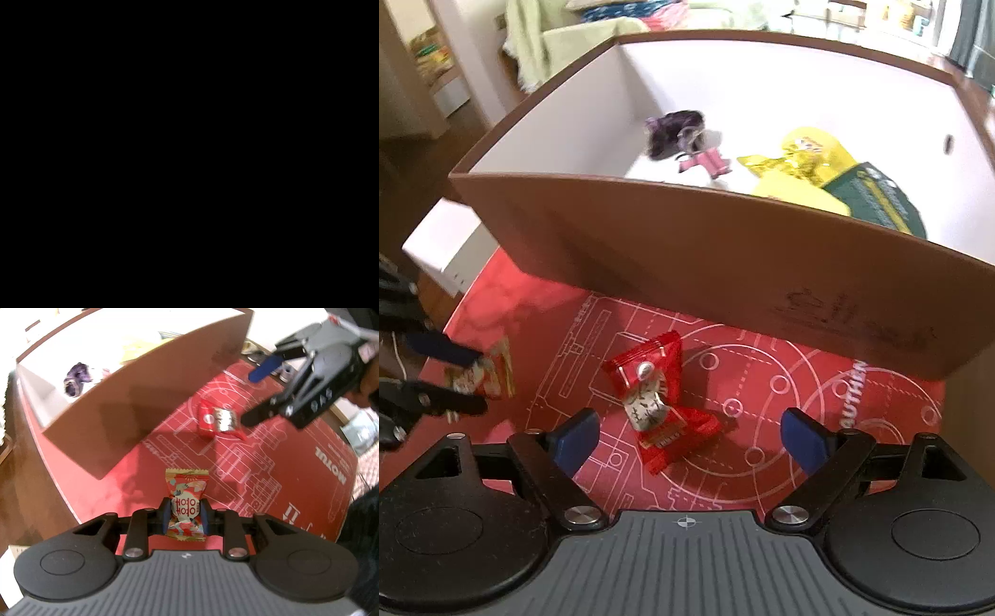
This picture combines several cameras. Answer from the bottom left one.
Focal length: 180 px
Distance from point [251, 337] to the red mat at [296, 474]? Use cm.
182.1 cm
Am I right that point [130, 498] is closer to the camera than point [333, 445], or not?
Yes
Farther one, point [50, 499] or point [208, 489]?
Point [50, 499]
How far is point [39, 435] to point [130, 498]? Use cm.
20.8 cm
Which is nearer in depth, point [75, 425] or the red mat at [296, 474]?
Point [75, 425]
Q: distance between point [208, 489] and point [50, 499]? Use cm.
101.3 cm
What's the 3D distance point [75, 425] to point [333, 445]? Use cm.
37.9 cm
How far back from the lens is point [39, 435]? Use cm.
22.4 cm
